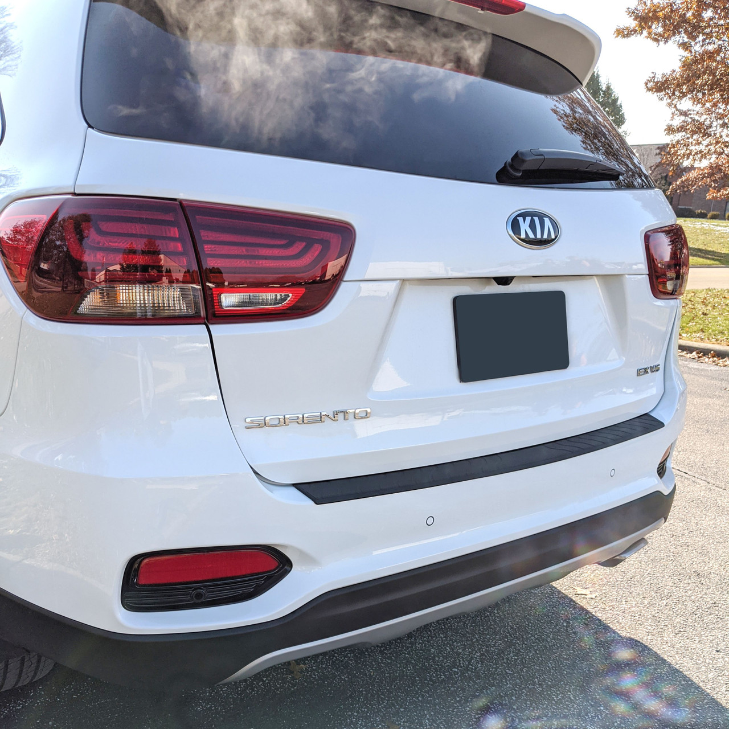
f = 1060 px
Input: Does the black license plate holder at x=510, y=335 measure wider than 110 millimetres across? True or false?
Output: true
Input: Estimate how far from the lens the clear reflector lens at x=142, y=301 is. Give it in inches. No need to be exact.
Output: Looks like 80 inches.
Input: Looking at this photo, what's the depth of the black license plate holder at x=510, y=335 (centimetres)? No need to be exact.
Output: I'd say 236 centimetres.
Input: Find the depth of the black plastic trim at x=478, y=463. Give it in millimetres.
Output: Its depth is about 2326 millimetres.
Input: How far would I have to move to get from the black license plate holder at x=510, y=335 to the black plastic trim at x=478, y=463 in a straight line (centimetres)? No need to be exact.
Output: Somewhere around 30 centimetres.
